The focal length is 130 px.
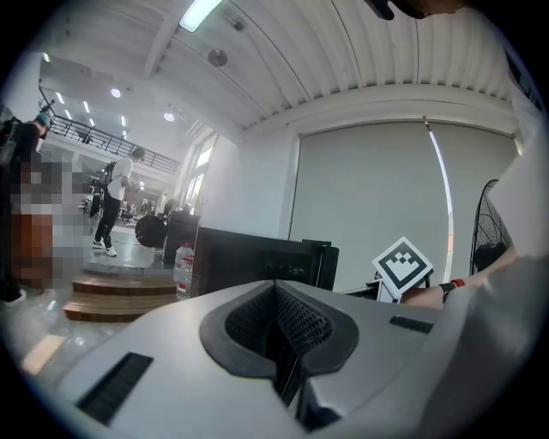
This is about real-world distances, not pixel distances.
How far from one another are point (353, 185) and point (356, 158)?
43.8 cm

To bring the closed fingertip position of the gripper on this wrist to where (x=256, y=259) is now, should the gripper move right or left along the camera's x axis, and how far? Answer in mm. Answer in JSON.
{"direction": "left", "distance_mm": 65}

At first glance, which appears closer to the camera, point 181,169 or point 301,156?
point 301,156

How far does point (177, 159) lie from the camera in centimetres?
515.6

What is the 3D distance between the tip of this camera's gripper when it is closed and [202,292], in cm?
33.1

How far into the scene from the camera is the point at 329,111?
1.627 meters

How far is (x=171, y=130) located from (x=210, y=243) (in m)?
7.802

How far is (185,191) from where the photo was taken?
4735 millimetres

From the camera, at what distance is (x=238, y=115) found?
219.3 centimetres

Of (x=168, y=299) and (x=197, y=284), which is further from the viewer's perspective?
(x=168, y=299)

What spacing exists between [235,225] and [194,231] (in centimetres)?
83.9

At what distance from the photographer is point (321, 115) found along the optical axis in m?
1.713

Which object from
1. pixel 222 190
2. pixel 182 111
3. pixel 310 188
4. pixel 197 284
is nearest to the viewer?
pixel 197 284

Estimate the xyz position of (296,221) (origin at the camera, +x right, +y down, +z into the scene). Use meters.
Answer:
(0.320, 0.038, 1.908)

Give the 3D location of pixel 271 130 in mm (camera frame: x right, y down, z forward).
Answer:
(-65, -1727, 2238)

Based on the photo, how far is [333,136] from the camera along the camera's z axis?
182.2 cm

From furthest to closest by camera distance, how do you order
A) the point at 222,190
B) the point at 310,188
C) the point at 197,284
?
the point at 222,190
the point at 310,188
the point at 197,284

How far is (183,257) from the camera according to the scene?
1.668 m

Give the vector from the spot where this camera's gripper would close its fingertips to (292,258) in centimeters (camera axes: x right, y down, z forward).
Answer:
(5.4, 9.0, 34.5)

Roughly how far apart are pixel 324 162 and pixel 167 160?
274.17 inches

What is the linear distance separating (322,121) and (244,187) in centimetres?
180.5

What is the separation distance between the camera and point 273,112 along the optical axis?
2.089 meters

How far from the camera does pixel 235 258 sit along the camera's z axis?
1.215 ft

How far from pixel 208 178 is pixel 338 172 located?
3146 mm

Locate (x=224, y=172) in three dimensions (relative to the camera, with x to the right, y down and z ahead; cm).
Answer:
(-118.3, -108.8, 282.4)

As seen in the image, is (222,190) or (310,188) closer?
(310,188)

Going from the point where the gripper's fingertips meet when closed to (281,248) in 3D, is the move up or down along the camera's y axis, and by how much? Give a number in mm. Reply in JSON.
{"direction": "down", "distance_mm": 46}
